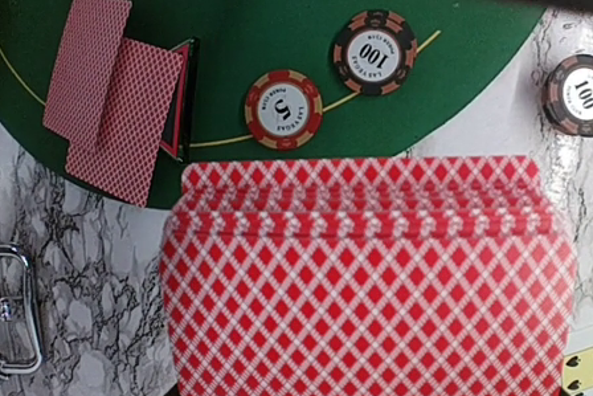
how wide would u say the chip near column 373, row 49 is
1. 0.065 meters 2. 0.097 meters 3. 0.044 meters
3
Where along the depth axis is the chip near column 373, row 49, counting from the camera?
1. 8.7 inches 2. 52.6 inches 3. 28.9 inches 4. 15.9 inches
1
